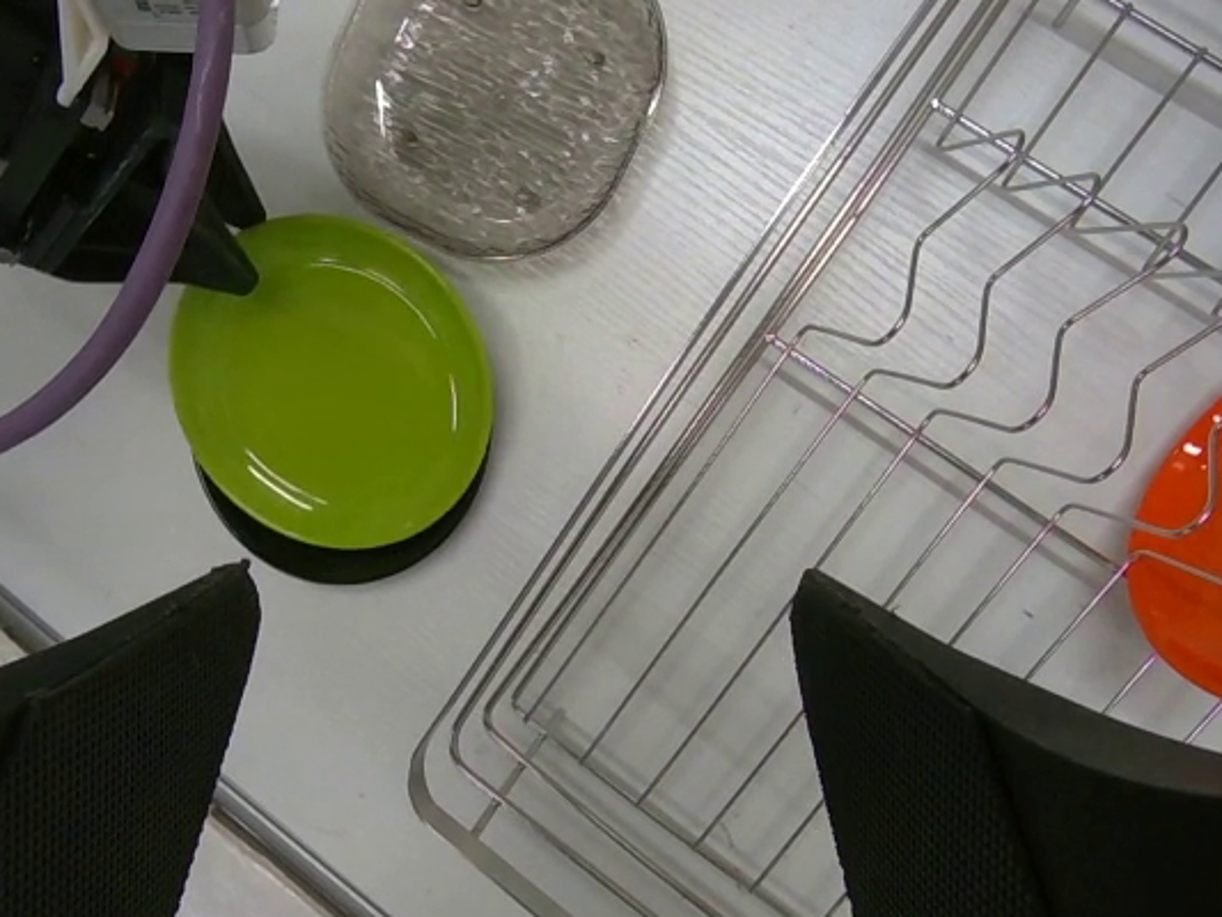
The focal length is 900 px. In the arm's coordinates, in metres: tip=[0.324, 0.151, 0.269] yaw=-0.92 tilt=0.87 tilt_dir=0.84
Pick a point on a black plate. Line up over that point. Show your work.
Black plate: at (301, 560)
Where the gripper would land: (672, 506)
Offset right in the image ≈ -0.172 m
Offset up in the image ≈ -0.029 m
Image right, in the arm's axes = (cos(yaw), sin(yaw)) = (cos(-0.92), sin(-0.92)) = (0.606, -0.796)
Image up, in the arm's axes = (-sin(yaw), cos(yaw)) = (0.796, 0.606)
Move = offset right × image right + offset up × image up = -0.172 × (0.606, -0.796) + (-0.029) × (0.796, 0.606) = (-0.127, 0.119) m
New position = tip + move = (0.324, 0.151) + (-0.127, 0.119) = (0.197, 0.270) m
Distance to move = √((-0.127)² + 0.119²) = 0.174 m
Lined up before moving (within 0.02 m)? 0.174 ≥ 0.02, so no
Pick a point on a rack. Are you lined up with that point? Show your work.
Rack: at (929, 400)
Where the gripper would land: (672, 506)
Offset right in the image ≈ 0.106 m
Offset up in the image ≈ 0.047 m
Image right, in the arm's axes = (cos(yaw), sin(yaw)) = (cos(-0.92), sin(-0.92)) = (0.606, -0.796)
Image up, in the arm's axes = (-sin(yaw), cos(yaw)) = (0.796, 0.606)
Move = offset right × image right + offset up × image up = 0.106 × (0.606, -0.796) + 0.047 × (0.796, 0.606) = (0.102, -0.056) m
New position = tip + move = (0.324, 0.151) + (0.102, -0.056) = (0.426, 0.095) m
Distance to move = √(0.102² + (-0.056)²) = 0.116 m
Lined up (within 0.02 m)? 0.116 ≥ 0.02, so no
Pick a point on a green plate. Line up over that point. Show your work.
Green plate: at (333, 393)
Where the gripper would land: (672, 506)
Offset right in the image ≈ -0.159 m
Offset up in the image ≈ 0.050 m
Image right, in the arm's axes = (cos(yaw), sin(yaw)) = (cos(-0.92), sin(-0.92)) = (0.606, -0.796)
Image up, in the arm's axes = (-sin(yaw), cos(yaw)) = (0.796, 0.606)
Move = offset right × image right + offset up × image up = -0.159 × (0.606, -0.796) + 0.050 × (0.796, 0.606) = (-0.057, 0.157) m
New position = tip + move = (0.324, 0.151) + (-0.057, 0.157) = (0.267, 0.308) m
Distance to move = √((-0.057)² + 0.157²) = 0.167 m
Lined up before moving (within 0.02 m)? 0.167 ≥ 0.02, so no
